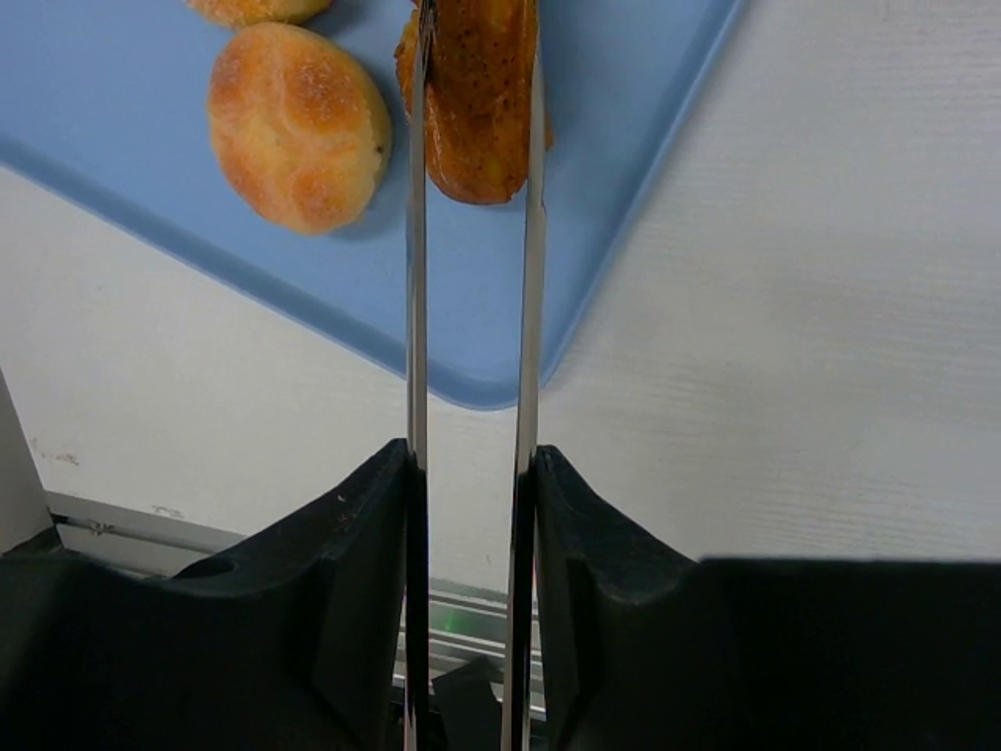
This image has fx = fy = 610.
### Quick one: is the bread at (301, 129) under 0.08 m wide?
Yep.

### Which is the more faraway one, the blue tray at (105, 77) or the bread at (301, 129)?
The blue tray.

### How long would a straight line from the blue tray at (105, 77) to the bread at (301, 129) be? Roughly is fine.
Approximately 12 cm.

